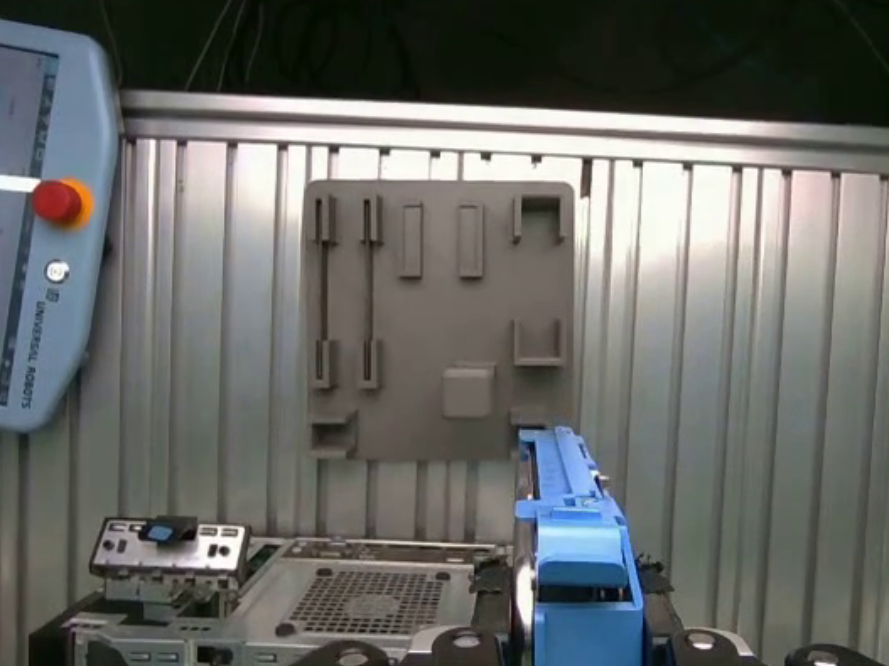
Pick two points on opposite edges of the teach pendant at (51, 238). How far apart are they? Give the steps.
Physical span ≈ 28.4 cm
Edge pixels: (51, 29), (51, 417)
Span in pixels = 417 − 29 = 388 px
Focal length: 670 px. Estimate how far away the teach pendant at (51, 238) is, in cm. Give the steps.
Depth = focal length × physical span / span in pixels = 670 × 28.4 / 388 = 49.0 cm
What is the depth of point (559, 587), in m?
0.129
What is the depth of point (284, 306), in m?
0.525
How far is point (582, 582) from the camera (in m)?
0.126
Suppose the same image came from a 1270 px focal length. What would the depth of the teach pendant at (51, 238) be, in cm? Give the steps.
Depth = focal length × physical span / span in pixels = 1270 × 28.4 / 388 = 93.0 cm
